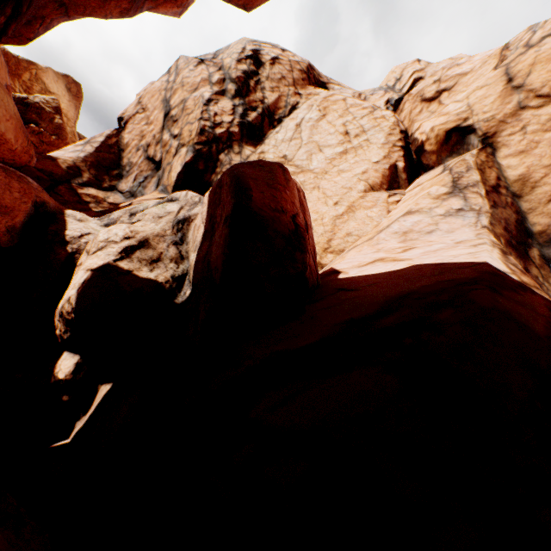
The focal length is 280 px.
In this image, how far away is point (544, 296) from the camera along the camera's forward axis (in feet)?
17.3

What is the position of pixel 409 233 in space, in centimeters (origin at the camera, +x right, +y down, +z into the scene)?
(487, -152, 1003)

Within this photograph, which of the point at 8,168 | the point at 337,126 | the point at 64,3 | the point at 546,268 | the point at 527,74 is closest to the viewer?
the point at 64,3

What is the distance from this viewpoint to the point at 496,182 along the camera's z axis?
11.9 metres

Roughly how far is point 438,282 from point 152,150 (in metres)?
23.4

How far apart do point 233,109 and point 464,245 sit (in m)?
19.0

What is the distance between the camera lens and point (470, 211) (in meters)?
10.1

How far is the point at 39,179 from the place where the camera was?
17.8 meters

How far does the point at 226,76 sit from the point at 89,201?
1397cm

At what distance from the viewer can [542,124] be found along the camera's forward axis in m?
12.1

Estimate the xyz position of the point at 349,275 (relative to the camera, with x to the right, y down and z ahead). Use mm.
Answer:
(1897, -11, 7020)

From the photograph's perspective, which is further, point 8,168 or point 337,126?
point 337,126

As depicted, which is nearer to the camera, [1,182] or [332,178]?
[1,182]

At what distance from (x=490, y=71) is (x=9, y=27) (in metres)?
21.8

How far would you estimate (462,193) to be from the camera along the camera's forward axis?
10.9m

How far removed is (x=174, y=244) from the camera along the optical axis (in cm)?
784

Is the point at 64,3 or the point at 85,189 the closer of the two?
the point at 64,3

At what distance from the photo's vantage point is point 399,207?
12.8m

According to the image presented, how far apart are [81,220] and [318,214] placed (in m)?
10.6

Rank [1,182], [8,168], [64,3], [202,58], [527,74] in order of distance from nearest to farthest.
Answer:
1. [64,3]
2. [1,182]
3. [8,168]
4. [527,74]
5. [202,58]

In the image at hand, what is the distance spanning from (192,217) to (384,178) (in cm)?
1197

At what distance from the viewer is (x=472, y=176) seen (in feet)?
37.6

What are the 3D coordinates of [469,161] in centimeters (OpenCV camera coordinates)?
(858, -504, 1218)
